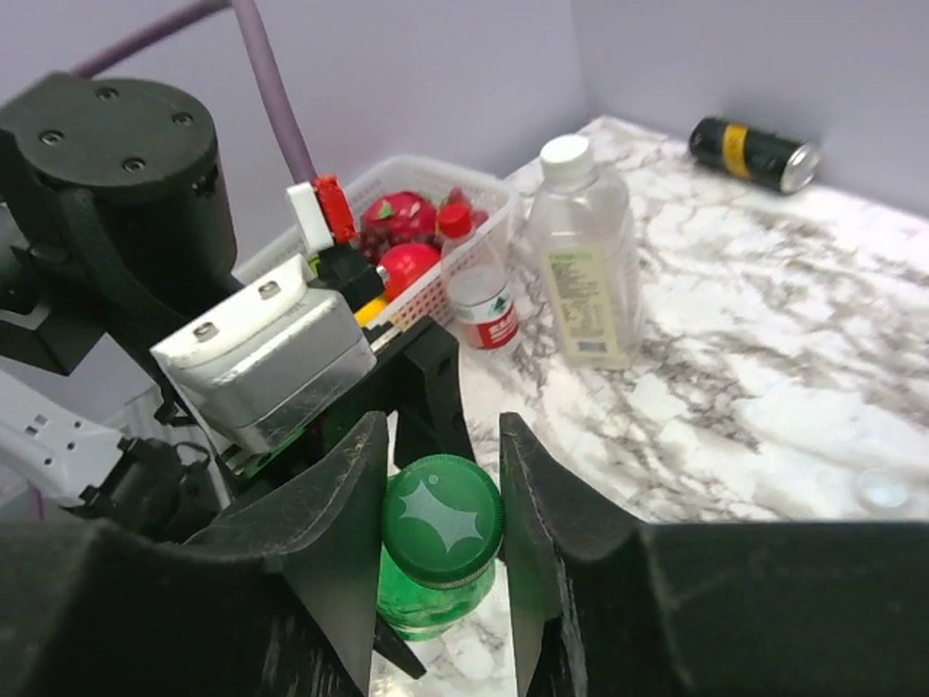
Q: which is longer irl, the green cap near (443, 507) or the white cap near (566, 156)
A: The white cap
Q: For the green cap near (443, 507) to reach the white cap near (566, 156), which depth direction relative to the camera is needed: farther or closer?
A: Farther
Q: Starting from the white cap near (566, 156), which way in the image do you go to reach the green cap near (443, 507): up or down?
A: Down
